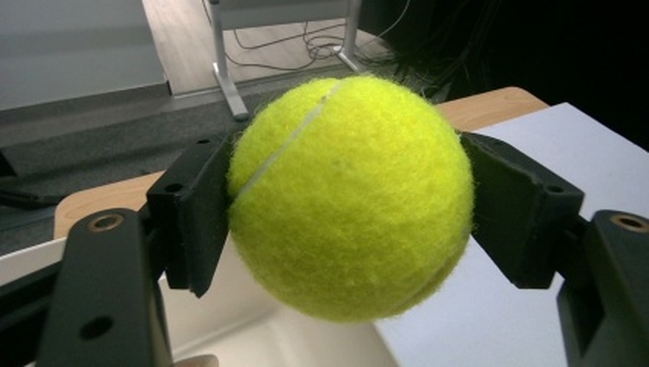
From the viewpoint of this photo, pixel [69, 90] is 4.7 feet away.
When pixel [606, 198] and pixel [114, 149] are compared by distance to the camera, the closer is pixel [606, 198].
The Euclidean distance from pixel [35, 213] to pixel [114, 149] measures 1.2 feet.
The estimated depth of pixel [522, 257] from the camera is 0.3 feet.
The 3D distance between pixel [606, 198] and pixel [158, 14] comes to 9.0 feet.
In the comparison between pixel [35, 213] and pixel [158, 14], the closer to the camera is pixel [35, 213].
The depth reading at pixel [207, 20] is 7.7 feet.
